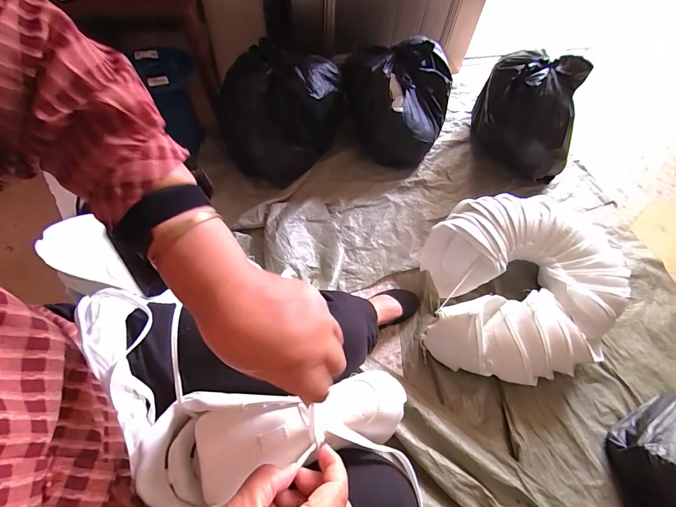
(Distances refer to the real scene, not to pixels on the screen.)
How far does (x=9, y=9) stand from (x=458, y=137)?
51.14 inches

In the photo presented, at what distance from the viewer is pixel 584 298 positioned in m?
0.771

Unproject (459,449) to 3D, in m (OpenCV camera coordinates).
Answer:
(0.257, 0.414, 0.691)

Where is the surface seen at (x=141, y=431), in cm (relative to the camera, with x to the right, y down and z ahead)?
(-17.6, 15.9, 29.3)

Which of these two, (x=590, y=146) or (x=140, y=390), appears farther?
(x=590, y=146)

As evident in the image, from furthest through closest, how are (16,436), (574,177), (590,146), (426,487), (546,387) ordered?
(590,146) > (574,177) > (546,387) > (426,487) > (16,436)

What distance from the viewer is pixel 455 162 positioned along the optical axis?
3.959 feet

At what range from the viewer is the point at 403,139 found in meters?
1.019

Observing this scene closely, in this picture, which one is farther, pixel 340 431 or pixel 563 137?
pixel 563 137

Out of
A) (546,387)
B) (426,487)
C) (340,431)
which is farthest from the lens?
(546,387)

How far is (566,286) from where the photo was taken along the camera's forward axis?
0.775m

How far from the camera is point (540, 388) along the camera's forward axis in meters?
0.779

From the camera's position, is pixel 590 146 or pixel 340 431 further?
pixel 590 146

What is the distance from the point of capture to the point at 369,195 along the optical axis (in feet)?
3.535

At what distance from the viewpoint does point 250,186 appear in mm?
1019

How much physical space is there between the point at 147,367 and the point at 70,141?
211 mm

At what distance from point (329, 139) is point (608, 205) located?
99.1cm

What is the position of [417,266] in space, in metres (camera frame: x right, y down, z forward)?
(0.229, 0.037, 0.939)

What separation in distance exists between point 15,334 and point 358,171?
1.034 meters

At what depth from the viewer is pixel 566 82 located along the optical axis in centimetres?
102.6

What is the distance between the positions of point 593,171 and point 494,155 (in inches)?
18.06

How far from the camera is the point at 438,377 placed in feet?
2.556

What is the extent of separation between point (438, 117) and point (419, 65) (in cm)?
17.7
